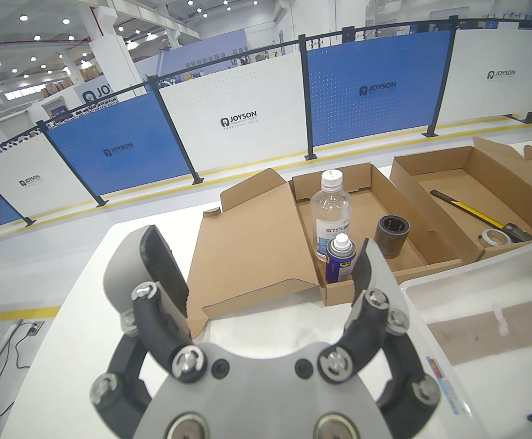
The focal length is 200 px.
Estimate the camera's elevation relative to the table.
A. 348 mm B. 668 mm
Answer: A
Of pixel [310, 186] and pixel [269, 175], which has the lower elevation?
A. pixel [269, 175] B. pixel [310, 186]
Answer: B
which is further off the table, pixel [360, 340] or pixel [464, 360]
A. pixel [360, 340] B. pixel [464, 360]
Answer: A
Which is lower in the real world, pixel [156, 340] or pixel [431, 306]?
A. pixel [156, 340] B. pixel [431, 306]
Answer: B
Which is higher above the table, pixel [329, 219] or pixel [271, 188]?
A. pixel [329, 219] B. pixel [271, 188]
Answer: A
